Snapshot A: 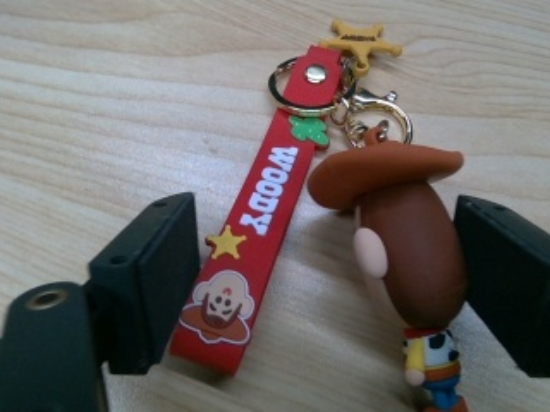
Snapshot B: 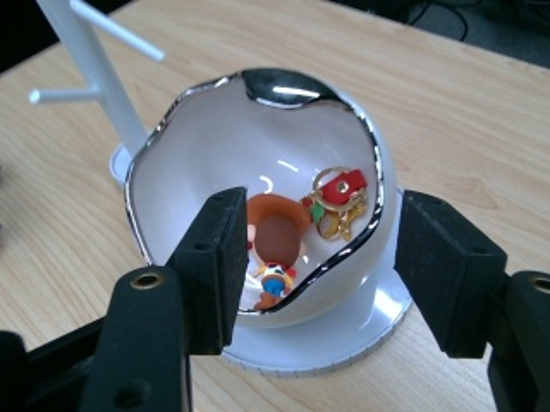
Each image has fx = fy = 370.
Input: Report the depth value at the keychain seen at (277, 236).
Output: Approx. 198 mm.
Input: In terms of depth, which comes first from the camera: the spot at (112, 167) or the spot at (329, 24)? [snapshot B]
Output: The spot at (112, 167).
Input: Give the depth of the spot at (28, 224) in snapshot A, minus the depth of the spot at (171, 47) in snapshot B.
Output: -315 mm.
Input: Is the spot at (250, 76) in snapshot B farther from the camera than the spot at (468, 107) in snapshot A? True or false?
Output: True.
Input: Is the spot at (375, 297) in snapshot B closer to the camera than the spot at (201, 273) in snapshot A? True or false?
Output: False.
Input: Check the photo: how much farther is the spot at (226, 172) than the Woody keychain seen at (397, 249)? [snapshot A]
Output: Approx. 34 mm.
